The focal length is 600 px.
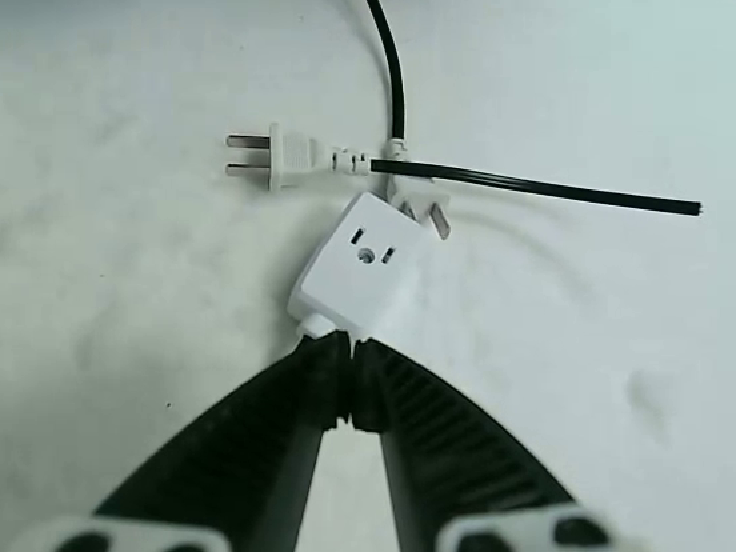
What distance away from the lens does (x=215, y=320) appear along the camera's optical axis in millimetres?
217

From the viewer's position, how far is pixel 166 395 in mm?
198

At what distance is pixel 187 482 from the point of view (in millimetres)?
90

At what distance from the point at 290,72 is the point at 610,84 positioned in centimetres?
18.1

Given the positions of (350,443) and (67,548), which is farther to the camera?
(350,443)

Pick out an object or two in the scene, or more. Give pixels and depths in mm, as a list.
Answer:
- loose plug (286,159): 228 mm
- table (111,291): 210 mm
- socket (366,255): 224 mm

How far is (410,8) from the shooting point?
318mm

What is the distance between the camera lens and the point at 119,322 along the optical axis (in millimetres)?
206

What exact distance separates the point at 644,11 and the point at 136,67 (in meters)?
0.315

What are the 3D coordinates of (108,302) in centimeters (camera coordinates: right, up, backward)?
(-8.8, -0.9, -20.8)

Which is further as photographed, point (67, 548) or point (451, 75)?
point (451, 75)

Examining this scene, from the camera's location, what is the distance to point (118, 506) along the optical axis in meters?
0.084

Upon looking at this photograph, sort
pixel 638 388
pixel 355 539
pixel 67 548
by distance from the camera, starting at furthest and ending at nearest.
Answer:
pixel 638 388 > pixel 355 539 > pixel 67 548

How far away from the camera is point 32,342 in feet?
0.633

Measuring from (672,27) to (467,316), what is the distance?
0.277m

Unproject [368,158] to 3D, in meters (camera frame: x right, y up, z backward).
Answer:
(0.000, 0.047, -0.242)

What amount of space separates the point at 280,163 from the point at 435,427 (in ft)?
0.480

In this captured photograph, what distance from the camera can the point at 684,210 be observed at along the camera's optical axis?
0.280 m
